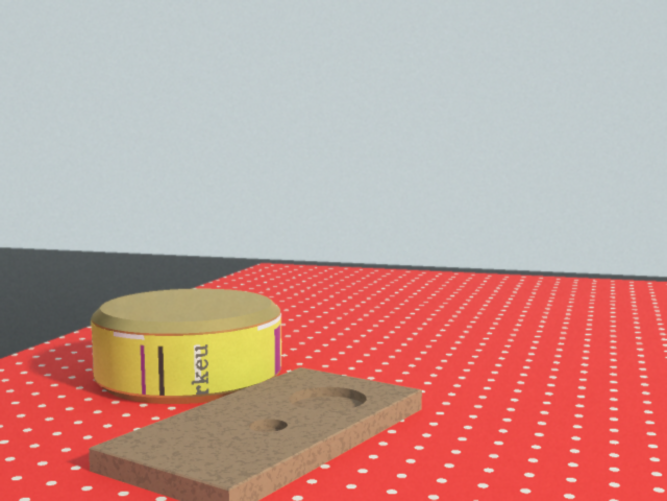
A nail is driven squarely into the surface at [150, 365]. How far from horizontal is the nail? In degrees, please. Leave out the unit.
0
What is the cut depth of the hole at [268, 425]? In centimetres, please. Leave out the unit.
0.4
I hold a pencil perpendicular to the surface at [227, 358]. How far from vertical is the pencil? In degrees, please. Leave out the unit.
90
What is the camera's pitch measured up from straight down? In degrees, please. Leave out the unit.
82
